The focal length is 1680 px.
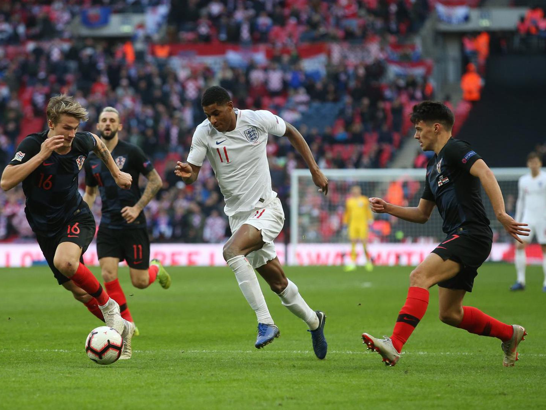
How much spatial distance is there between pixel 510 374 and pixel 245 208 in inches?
123

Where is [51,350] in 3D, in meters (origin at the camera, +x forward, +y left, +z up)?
(16.31, 2.16, -1.41)

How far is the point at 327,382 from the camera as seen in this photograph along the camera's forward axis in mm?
12456

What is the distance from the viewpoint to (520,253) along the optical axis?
103 ft

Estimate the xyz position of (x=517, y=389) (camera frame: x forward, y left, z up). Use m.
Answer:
(11.93, -1.73, -1.31)

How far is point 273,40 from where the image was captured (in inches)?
2581

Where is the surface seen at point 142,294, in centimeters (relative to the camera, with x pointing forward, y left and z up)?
(3202, 249, -170)

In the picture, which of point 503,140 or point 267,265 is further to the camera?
point 503,140

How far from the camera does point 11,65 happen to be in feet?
208

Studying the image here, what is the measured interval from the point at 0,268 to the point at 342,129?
15.5 m

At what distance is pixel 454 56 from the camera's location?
64.7 m

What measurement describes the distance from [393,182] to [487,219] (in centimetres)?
3684

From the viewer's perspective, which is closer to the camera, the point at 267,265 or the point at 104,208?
the point at 267,265

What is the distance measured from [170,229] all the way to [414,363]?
35012 mm

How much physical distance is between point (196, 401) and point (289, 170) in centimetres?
4311

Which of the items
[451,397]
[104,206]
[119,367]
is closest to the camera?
[451,397]

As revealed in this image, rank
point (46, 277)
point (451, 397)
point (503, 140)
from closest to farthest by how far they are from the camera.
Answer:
point (451, 397)
point (46, 277)
point (503, 140)

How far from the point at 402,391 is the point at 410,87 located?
156 ft

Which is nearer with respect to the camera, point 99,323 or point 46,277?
point 99,323

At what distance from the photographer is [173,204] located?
168ft

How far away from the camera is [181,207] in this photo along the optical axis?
166ft

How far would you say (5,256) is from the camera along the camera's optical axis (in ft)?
159

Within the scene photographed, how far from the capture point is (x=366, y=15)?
216 ft
